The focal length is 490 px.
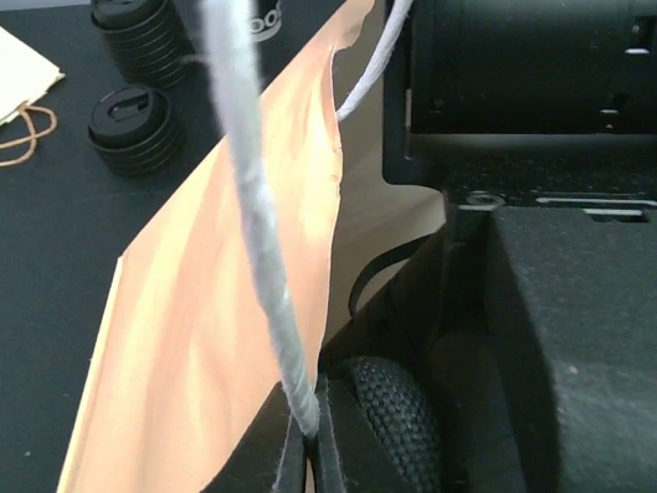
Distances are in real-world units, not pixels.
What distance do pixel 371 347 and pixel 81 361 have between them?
1.091 feet

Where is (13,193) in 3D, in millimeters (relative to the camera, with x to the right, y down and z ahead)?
(-334, -57, 497)

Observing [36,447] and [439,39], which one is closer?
[439,39]

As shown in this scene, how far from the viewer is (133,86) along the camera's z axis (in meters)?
0.476

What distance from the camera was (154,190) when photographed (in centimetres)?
47.4

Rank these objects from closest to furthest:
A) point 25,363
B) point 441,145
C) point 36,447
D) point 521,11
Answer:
point 521,11 → point 441,145 → point 36,447 → point 25,363

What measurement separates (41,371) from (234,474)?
16.13 inches

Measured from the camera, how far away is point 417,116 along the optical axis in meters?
0.114

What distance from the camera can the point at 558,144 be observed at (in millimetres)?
113

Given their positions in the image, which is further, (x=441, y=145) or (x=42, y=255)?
(x=42, y=255)

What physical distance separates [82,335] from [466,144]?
0.387 metres

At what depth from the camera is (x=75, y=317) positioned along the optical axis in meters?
0.413

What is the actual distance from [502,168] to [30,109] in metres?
0.616

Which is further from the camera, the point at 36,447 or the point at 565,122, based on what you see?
the point at 36,447

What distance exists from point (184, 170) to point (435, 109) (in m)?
0.409

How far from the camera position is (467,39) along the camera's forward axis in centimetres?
9.8

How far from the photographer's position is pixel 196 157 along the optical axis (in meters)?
0.490

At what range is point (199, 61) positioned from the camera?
0.564 metres

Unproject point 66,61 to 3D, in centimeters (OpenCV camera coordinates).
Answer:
(-33.5, -23.7, 59.9)

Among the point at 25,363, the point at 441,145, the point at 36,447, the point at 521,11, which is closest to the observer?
the point at 521,11

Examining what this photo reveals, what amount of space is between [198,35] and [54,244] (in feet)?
1.021

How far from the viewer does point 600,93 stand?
4.01 inches

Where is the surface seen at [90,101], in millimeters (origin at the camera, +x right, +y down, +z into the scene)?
(-280, -171, 554)
